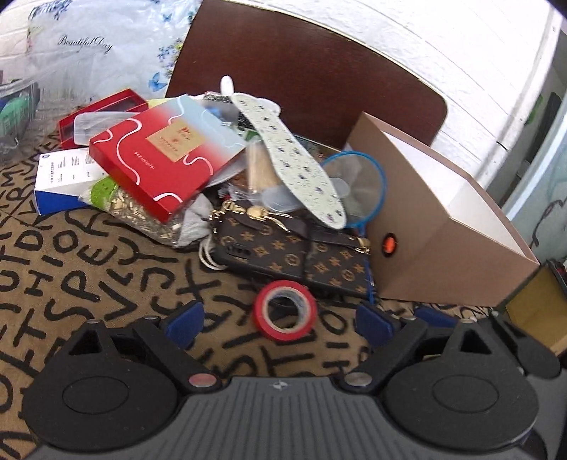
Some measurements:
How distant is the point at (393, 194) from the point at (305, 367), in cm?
19.6 cm
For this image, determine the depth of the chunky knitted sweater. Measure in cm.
Chunky knitted sweater not found
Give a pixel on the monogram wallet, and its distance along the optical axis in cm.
(294, 255), 22.1 cm
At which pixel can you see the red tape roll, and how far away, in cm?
(285, 310), 21.1 cm
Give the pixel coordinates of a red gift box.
(160, 156)
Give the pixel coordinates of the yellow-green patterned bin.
Can't see any yellow-green patterned bin
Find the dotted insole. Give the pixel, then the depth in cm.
(298, 166), 27.3 cm
